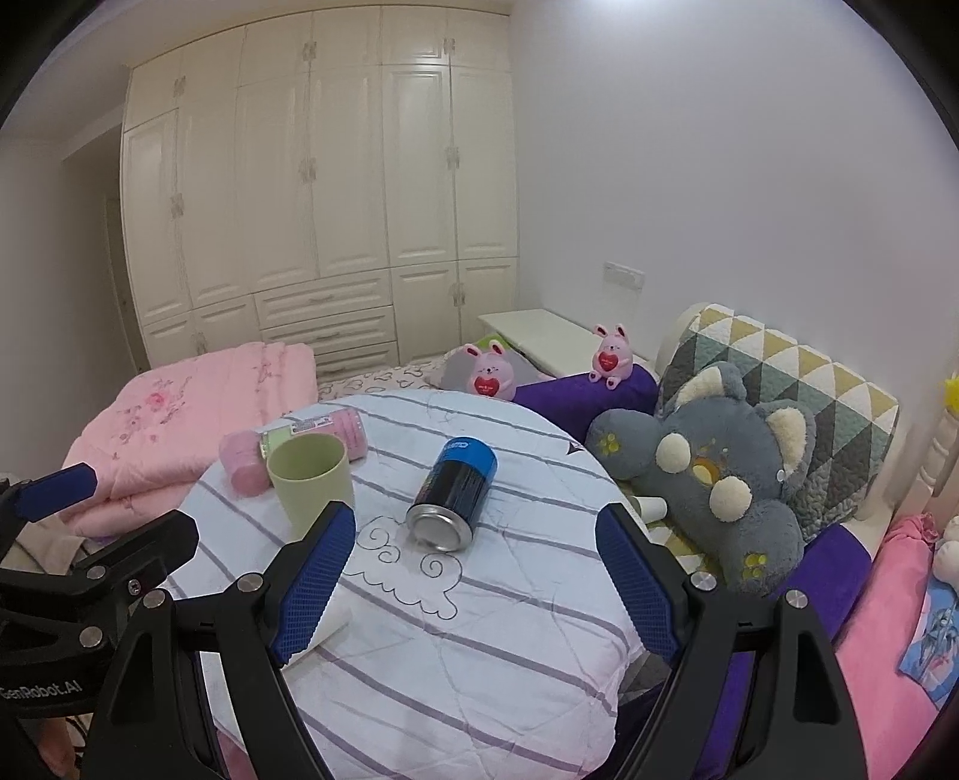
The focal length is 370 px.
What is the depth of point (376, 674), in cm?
22.2
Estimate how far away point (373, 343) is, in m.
2.08
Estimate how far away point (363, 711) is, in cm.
19.0
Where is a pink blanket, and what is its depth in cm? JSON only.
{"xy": [154, 440], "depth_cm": 74.9}
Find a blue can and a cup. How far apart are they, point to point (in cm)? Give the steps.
Blue can: pixel (444, 513), depth ≈ 31.1 cm
Cup: pixel (307, 467), depth ≈ 34.6 cm
Offset across the image ≈ 14.6 cm
Depth offset = 34.6 − 31.1 = 3.5 cm
Straight-line distance = √(offset across the image² + depth offset²) = √(14.6² + 3.5²) = 15.0 cm
